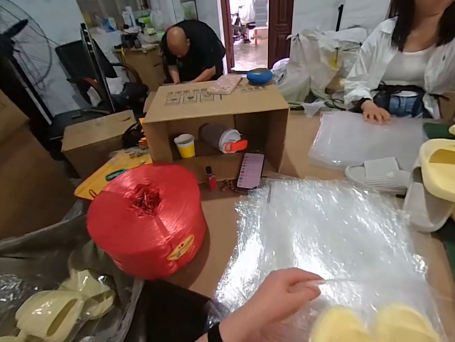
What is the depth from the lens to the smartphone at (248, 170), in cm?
73.6
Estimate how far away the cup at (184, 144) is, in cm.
81.3
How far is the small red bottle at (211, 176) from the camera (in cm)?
68.4
